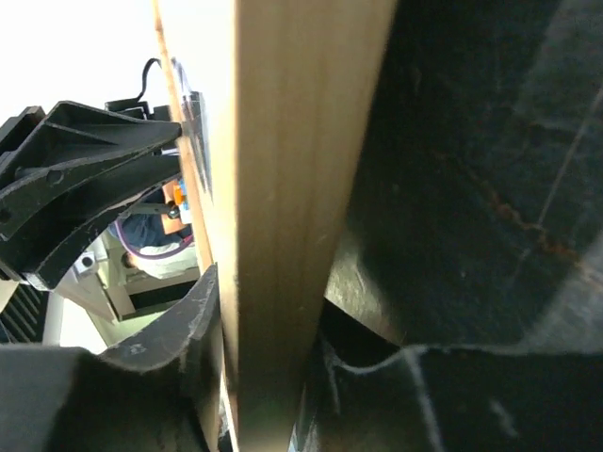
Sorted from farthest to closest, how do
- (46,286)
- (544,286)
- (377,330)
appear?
(46,286), (377,330), (544,286)

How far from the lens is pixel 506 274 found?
0.065 meters

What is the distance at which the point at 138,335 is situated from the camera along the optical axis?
81 millimetres

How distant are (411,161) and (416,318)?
0.118 ft

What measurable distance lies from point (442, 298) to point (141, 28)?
83.9 cm

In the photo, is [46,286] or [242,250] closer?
[242,250]

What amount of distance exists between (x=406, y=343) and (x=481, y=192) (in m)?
0.050

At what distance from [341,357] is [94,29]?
2.791ft

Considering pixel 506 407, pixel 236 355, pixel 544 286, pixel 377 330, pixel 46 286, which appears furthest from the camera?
pixel 46 286

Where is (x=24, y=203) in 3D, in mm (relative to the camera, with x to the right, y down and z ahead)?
(-146, -12, 200)

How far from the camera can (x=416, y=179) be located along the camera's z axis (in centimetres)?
8.2

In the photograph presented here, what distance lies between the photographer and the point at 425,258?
8.6 centimetres

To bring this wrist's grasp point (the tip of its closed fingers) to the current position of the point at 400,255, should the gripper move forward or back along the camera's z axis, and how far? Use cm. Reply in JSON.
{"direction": "back", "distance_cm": 5.3}

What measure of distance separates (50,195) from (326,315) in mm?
187

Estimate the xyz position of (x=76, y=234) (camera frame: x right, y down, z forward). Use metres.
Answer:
(-0.139, 0.006, 0.240)

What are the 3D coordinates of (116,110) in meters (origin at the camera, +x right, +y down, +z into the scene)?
(-0.234, -0.146, 0.494)

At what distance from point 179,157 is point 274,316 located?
22.0 cm

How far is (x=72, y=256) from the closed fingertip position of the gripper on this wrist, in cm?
15.7

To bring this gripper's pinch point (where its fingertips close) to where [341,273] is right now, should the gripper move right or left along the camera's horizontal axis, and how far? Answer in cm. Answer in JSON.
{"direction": "right", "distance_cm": 2.9}

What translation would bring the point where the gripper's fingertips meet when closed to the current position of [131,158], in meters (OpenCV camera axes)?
(-0.084, -0.057, 0.083)

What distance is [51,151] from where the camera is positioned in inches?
9.15

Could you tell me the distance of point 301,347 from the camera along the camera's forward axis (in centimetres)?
8.4

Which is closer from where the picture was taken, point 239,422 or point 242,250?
point 242,250

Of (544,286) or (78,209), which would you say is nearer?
(544,286)

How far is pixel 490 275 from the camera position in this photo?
6.8 centimetres

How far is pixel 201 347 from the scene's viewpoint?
78 millimetres

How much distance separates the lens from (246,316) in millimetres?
73
